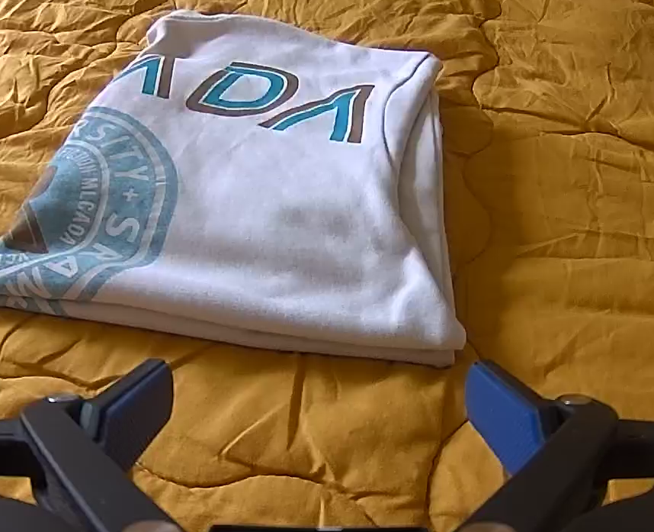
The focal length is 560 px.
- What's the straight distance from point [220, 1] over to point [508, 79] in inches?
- The actual distance between point [220, 1] and point [508, 79] is close to 12.0 in.
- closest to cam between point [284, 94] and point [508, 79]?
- When point [284, 94] and point [508, 79] are compared by distance to the camera, the closer is point [284, 94].
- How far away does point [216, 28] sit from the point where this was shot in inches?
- The photo places point [216, 28] at a depth of 18.0 in.
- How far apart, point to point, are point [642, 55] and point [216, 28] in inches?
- The Euclidean distance from point [642, 55] to point [216, 28] measures 17.0 in.
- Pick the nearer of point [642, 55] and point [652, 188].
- Comparing point [642, 55] with point [652, 188], the nearer to the camera is point [652, 188].
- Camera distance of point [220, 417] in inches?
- In camera coordinates, point [220, 417] has a depth of 8.9 in.
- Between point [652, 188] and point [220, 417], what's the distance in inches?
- The 3D distance between point [652, 188] and point [220, 417] comes to 13.5 in.
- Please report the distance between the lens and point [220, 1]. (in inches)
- From where the picture was taken, point [220, 1] is about 21.3 in away.
